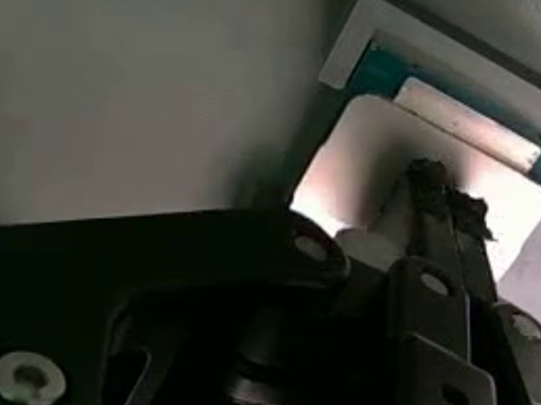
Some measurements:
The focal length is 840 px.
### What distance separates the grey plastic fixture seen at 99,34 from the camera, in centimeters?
16.6 cm

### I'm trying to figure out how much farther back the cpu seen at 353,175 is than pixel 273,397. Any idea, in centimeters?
4.8 cm

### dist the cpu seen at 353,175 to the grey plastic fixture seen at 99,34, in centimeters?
5.5 cm

